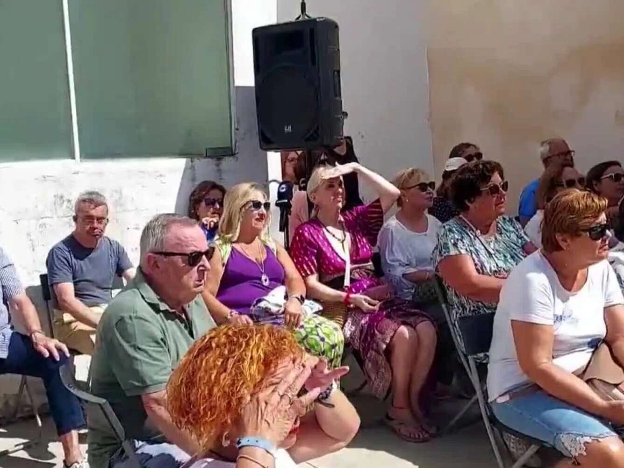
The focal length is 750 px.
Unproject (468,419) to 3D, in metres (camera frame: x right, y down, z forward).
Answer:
(0.86, 1.03, 4.22)

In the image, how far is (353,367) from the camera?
480 cm

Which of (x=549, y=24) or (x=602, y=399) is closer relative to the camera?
(x=602, y=399)

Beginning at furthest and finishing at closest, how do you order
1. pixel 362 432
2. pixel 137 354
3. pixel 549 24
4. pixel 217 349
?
pixel 549 24
pixel 362 432
pixel 137 354
pixel 217 349

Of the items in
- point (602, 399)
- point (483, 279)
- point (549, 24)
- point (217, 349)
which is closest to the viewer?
point (217, 349)

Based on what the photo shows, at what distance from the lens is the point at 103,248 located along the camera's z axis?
4.16m

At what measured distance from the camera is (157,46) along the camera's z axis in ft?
16.3

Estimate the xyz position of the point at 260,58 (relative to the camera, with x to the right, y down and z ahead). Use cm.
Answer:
(-36, -121, 517)

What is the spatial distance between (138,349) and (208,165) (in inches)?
115

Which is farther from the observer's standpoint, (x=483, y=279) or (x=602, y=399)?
(x=483, y=279)

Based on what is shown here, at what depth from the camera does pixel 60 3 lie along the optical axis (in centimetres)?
445

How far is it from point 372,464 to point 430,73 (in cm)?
494

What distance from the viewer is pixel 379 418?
4.26 metres

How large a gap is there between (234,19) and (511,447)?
135 inches

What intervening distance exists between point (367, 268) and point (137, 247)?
1.44 meters

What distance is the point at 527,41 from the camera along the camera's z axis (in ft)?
21.6

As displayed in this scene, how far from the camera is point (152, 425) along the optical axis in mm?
2298

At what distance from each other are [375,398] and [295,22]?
2473 millimetres

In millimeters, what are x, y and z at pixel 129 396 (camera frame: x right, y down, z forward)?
(-564, 503, 2283)

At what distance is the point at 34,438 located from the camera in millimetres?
3979

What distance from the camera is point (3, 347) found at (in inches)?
143

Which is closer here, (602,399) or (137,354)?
(137,354)

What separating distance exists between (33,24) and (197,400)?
3.38 metres
